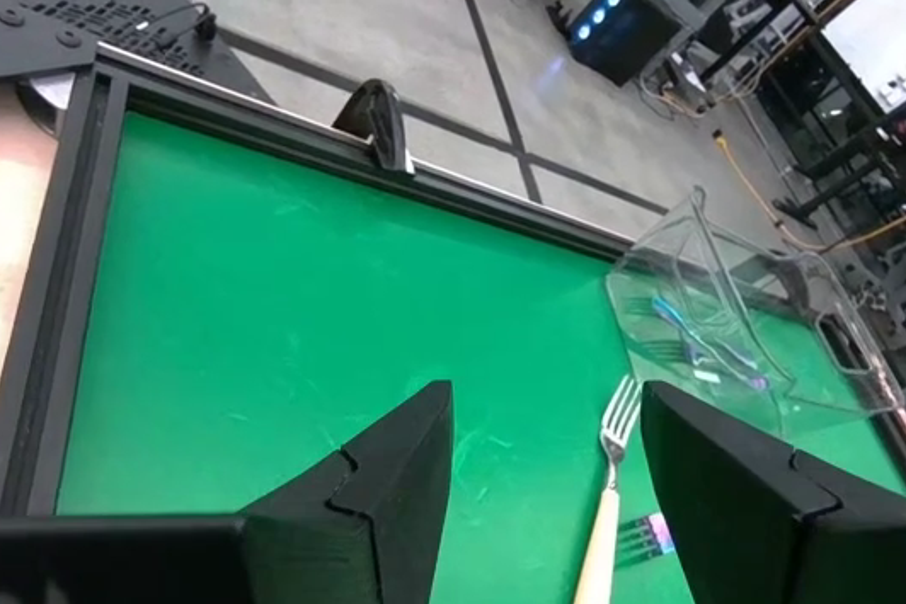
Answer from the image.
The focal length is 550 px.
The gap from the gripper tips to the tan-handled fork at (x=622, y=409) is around 0.299 m.
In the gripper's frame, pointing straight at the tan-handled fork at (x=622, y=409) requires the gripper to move down.
